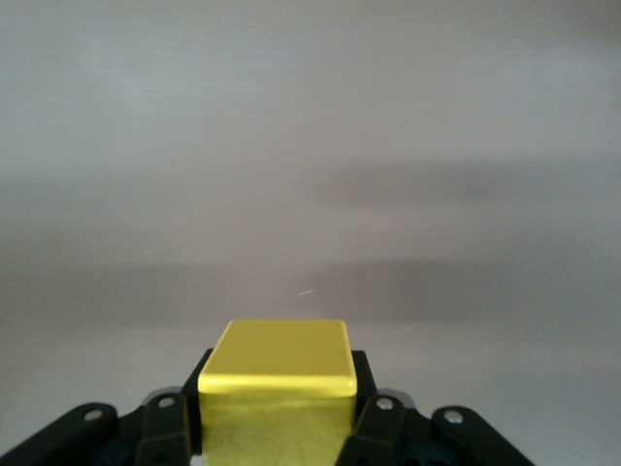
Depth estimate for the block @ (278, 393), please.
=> 4.7 inches
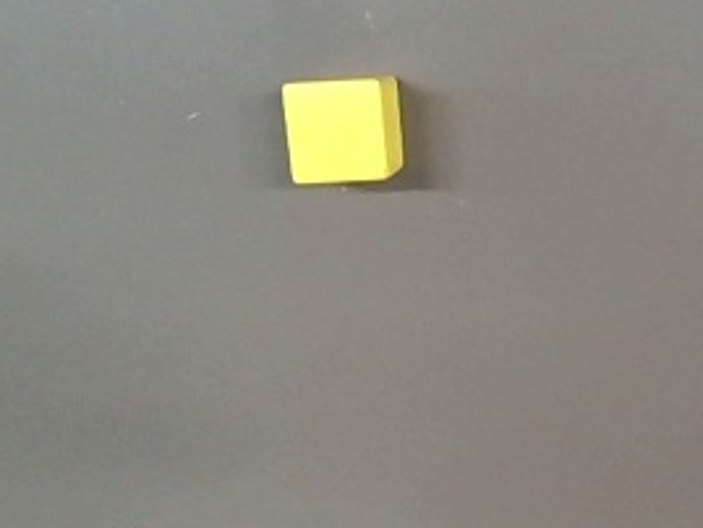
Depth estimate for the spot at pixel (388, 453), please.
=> 23.8 inches
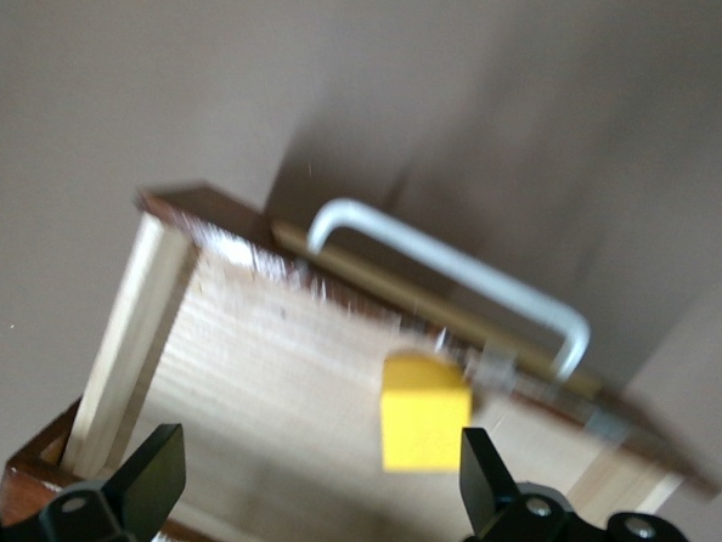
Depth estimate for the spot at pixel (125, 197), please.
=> 16.3 inches
